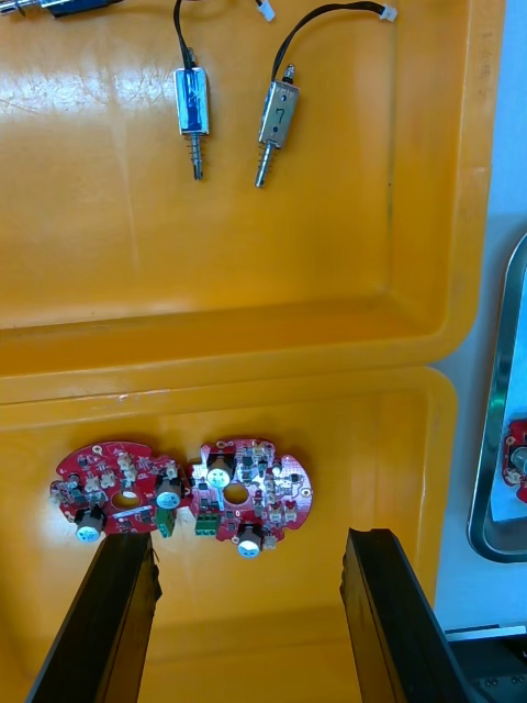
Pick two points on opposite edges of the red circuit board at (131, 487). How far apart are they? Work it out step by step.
Actual size ≈ 9.3 cm
Edges: (51, 487), (189, 487)
Apparent size = 189 - 51 = 138 px
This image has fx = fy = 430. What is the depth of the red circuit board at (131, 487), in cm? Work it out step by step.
Distance = focal length · actual size / apparent size = 430 · 9.3 / 138 = 29.0 cm
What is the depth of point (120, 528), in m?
0.315
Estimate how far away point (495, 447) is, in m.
0.303
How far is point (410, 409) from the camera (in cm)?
24.9
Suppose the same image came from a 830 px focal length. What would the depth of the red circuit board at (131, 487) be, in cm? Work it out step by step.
Distance = focal length · actual size / apparent size = 830 · 9.3 / 138 = 55.9 cm
